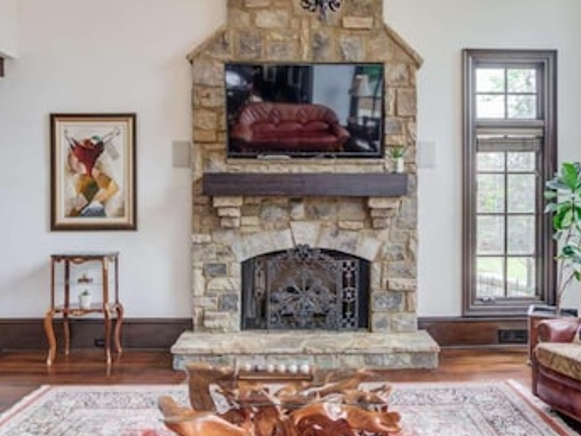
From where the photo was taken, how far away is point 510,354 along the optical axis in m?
4.88

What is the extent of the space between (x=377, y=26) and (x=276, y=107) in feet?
4.08

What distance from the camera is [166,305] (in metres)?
5.29

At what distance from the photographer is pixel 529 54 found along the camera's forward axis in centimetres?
500

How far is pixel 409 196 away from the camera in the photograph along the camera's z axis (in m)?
5.04

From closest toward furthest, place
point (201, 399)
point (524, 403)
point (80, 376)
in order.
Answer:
point (201, 399) < point (524, 403) < point (80, 376)

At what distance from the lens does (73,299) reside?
17.4 ft

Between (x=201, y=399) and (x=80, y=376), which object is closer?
(x=201, y=399)

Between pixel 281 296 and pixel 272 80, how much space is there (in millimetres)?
2039

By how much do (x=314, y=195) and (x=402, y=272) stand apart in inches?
44.7

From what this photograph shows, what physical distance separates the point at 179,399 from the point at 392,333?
79.5 inches

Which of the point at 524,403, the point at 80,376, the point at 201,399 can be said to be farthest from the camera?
the point at 80,376

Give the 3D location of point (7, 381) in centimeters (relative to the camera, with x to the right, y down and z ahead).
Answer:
(-224, 130, 452)

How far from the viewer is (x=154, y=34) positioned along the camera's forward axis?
203 inches

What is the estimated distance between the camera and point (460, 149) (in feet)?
16.5

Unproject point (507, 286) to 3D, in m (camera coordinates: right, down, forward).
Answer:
(2.17, 0.68, 5.18)

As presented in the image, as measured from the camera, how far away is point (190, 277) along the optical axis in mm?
5269

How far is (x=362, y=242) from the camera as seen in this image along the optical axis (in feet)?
16.6

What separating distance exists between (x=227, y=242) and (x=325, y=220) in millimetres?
951

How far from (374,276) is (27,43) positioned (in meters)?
3.98

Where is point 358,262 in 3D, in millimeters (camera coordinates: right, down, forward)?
(673, 428, 5125)

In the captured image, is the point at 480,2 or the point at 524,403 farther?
the point at 480,2
